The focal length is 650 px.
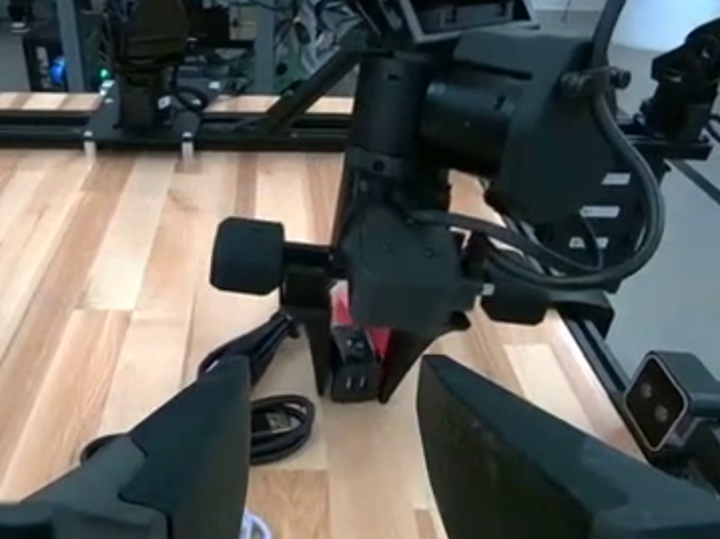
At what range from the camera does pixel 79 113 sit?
2.399 feet

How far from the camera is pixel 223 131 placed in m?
0.714

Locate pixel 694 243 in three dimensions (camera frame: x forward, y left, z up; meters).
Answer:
(2.364, -1.133, 0.089)

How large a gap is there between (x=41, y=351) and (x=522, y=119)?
0.337m

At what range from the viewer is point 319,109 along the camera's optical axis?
807mm

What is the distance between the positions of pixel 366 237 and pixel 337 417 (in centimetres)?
13.5

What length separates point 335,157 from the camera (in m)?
0.726

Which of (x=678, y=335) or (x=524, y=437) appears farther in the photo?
(x=678, y=335)

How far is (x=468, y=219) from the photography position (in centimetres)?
32.7

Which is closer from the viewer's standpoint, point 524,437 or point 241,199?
point 524,437

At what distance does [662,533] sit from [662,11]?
444.9 cm

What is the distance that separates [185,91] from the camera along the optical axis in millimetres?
758

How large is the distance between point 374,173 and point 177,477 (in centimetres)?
27.3

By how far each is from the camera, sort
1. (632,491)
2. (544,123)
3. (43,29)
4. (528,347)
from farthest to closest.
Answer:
(43,29) > (528,347) > (544,123) > (632,491)

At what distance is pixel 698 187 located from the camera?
2771 mm

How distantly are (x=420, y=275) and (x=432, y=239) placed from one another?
0.082 ft

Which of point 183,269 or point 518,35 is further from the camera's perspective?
point 183,269

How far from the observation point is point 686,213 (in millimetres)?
2554

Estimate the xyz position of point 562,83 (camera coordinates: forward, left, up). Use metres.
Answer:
(0.259, -0.076, 0.071)

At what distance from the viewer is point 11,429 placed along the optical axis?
1.172ft

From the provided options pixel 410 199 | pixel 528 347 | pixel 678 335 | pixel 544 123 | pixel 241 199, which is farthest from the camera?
pixel 678 335

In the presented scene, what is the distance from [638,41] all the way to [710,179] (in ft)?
5.062

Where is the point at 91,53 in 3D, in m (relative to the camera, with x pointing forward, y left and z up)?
(1.967, 0.851, 0.687)
